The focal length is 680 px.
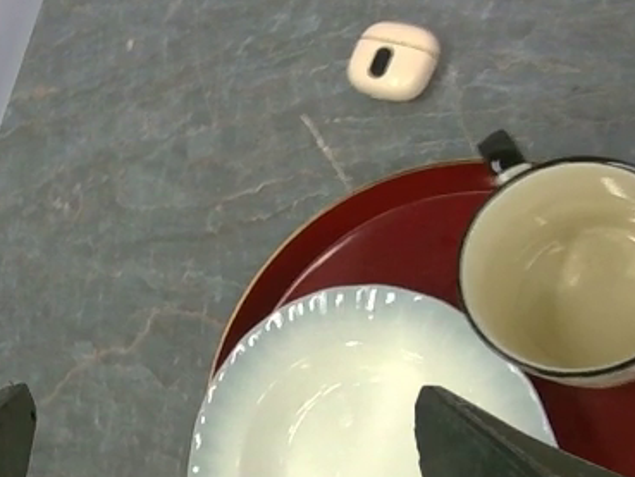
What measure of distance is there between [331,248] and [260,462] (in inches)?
5.36

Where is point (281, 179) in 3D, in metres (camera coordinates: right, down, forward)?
(-0.025, -0.039, 0.465)

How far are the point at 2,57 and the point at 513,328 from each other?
62.8cm

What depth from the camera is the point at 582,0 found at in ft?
1.314

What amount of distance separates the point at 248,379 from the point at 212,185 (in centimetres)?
16.4

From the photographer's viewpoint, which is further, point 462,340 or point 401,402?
point 401,402

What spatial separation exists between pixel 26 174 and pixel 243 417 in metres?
0.354

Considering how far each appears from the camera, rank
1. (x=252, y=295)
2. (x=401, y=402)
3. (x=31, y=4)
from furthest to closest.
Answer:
(x=31, y=4), (x=252, y=295), (x=401, y=402)

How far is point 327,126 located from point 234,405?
7.60 inches

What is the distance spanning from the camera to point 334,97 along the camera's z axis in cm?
46.1

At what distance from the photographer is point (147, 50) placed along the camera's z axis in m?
0.563

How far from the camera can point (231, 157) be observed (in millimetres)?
491

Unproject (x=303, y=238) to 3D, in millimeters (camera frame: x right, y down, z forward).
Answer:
(-9, 1, 416)

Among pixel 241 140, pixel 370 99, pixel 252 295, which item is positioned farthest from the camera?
pixel 241 140

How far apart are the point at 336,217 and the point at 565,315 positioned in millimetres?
138

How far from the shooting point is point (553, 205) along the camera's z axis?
0.306 metres

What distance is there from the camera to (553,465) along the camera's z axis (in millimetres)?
98

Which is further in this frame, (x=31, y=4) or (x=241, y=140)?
(x=31, y=4)

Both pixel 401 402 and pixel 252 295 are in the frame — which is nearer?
pixel 401 402

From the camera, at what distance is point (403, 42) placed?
1.375 ft

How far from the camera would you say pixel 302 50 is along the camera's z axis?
0.485m

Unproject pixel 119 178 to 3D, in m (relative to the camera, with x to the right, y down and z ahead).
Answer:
(-0.162, -0.049, 0.542)

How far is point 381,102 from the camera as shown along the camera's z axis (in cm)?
44.4
